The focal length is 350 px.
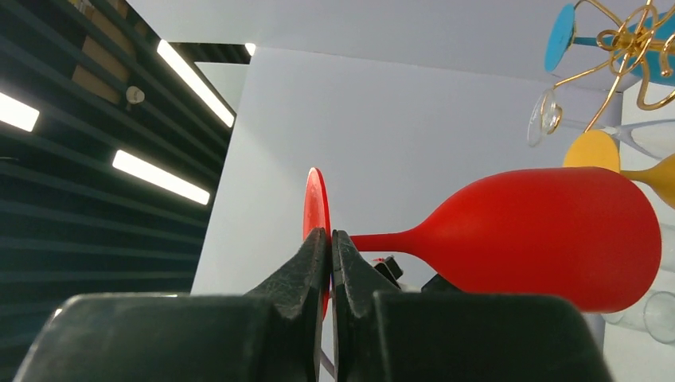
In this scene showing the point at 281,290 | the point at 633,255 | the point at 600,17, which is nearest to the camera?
the point at 281,290

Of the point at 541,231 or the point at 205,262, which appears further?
the point at 205,262

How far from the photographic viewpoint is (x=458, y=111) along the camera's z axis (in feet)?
2.812

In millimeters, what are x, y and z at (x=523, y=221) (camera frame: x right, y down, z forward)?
(83, 14, 151)

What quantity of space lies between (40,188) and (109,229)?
0.510 metres

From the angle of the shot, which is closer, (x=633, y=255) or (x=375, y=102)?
(x=633, y=255)

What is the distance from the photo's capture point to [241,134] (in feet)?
2.964

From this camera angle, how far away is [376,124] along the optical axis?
0.871 m

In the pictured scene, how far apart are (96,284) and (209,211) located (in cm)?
117.5

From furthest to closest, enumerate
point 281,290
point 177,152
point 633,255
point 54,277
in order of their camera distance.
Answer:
point 177,152 > point 54,277 > point 633,255 > point 281,290

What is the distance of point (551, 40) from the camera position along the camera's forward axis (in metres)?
0.431

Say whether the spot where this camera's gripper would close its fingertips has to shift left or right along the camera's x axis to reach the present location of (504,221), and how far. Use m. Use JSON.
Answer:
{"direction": "right", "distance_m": 0.078}

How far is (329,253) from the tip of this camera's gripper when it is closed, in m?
0.032

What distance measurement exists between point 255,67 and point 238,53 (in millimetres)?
1654

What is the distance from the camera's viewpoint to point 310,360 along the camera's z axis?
5.5cm

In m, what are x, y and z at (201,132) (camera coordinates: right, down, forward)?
(-1.051, -0.457, 2.721)

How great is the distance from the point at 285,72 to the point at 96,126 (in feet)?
4.641

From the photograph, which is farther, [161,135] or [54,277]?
[161,135]

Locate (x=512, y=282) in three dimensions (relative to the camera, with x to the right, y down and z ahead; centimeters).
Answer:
(7.8, 4.0, 15.1)

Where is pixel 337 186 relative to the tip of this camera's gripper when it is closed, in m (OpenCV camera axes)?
(0.008, -0.028, 0.701)

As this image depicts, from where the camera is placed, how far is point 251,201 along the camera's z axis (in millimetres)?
864

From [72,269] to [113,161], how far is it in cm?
62.1

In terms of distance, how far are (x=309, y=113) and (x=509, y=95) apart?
0.505 m

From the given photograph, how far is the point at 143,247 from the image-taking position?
2358 mm

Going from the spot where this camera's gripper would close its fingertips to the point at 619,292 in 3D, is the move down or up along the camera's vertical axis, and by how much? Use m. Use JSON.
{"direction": "down", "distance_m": 0.026}

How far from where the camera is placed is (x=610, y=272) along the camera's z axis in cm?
14.6

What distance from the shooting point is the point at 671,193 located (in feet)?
0.978
